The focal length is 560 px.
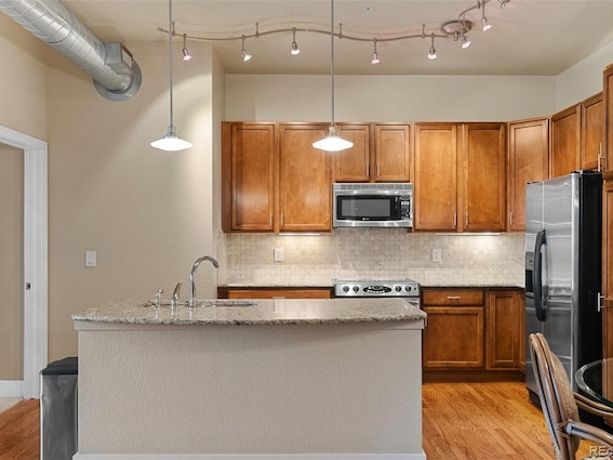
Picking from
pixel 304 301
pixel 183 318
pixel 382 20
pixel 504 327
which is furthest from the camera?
pixel 504 327

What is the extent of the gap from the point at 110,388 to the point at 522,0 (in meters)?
3.57

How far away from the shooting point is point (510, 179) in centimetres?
517

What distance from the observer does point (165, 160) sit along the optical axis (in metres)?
4.68

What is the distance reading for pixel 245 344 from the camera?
303cm

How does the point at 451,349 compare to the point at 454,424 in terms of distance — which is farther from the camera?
the point at 451,349

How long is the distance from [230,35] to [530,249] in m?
2.90

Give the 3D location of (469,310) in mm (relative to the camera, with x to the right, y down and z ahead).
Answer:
(1455, 713, 4978)

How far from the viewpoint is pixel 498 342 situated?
16.4 feet

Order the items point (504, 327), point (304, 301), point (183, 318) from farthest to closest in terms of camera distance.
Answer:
point (504, 327)
point (304, 301)
point (183, 318)

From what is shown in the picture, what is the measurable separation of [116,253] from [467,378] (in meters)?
3.28

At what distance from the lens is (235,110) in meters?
5.53

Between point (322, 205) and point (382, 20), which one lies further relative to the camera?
point (322, 205)

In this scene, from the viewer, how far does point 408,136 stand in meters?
5.25

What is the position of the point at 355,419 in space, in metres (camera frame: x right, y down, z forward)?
(0.26, 1.02, 3.03)

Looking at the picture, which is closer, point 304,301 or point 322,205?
point 304,301

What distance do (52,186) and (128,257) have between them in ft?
2.79

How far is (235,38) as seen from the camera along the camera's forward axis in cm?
453

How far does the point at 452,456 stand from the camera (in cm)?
333

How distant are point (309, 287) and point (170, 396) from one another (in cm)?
215

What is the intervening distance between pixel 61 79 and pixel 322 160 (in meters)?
2.33

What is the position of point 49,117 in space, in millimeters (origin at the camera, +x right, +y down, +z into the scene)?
(-2129, -930, 4668)

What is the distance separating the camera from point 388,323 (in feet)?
9.95
